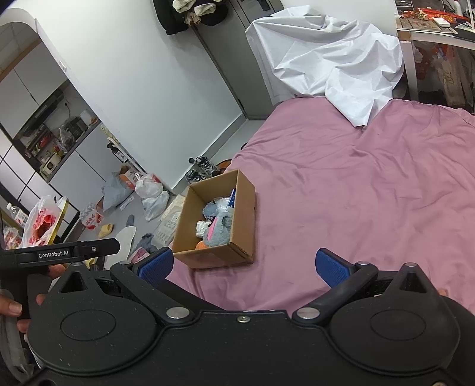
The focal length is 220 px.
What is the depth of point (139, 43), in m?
1.100
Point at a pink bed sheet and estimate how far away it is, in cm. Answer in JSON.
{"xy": [356, 190], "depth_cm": 41.9}
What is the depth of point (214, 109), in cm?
165.4
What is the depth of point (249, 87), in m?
1.557
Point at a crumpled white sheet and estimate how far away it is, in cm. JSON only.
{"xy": [335, 62], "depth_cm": 70.3}
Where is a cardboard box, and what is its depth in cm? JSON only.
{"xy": [243, 219], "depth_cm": 45.3}
